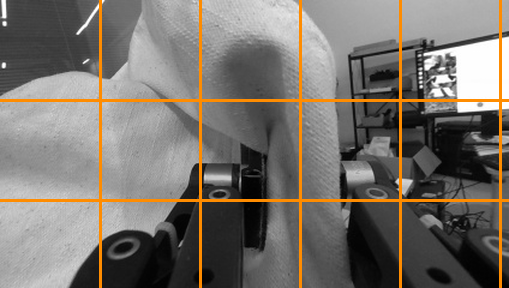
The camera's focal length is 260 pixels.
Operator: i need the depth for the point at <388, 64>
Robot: 9.3 ft
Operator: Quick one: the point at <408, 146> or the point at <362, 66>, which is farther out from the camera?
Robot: the point at <362, 66>
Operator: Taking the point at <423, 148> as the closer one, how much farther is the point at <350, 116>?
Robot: 2.7 ft
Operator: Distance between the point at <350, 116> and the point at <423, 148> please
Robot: 3.2 ft
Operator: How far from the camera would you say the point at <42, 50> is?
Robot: 8.4 ft
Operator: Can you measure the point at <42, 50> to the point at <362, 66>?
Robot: 11.1 ft
